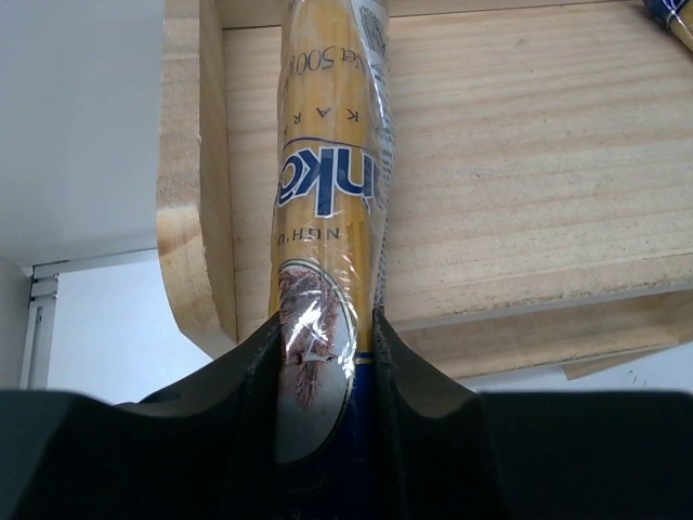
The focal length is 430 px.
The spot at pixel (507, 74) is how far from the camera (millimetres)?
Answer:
230 millimetres
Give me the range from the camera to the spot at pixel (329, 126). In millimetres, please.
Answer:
130 millimetres
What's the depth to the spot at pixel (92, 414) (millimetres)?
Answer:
37 millimetres
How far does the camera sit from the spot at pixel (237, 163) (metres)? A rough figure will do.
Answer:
0.20 metres
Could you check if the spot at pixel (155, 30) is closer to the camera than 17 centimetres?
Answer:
No
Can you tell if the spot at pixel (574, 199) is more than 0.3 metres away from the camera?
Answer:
No
